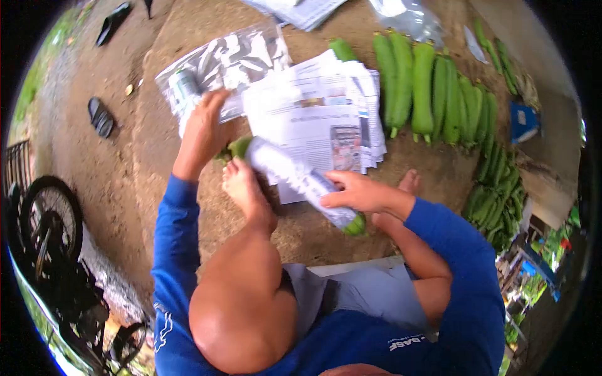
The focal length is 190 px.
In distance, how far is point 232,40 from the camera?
387mm

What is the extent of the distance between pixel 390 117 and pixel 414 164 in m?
0.244

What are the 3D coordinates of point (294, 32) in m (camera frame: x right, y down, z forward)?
(-0.017, -0.449, 0.405)

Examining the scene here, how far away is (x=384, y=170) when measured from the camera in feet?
1.973

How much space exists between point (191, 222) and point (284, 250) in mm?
446

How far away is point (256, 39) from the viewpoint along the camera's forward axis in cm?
39.1

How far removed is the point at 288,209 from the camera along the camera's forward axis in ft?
2.034

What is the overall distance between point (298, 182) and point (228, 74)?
0.357m

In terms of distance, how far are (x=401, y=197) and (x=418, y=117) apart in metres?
0.272

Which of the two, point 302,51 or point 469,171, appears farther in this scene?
point 469,171

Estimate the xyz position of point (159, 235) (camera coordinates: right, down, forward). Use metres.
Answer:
(-0.256, 0.079, 0.273)

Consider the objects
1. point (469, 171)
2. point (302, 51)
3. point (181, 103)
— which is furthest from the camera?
point (469, 171)

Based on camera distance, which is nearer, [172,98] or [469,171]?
[172,98]

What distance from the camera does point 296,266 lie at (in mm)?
353

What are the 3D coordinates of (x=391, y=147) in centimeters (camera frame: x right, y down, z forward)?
(30.2, -15.0, 58.7)

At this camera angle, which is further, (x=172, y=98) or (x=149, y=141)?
(x=149, y=141)

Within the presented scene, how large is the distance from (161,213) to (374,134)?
529 mm

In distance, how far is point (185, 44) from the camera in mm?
374

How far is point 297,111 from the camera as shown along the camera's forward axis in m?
0.495

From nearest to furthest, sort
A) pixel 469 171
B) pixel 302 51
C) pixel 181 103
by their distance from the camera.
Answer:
pixel 181 103 → pixel 302 51 → pixel 469 171

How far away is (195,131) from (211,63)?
0.296 metres

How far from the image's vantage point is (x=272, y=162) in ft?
1.187

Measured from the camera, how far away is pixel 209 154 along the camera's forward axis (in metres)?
0.292
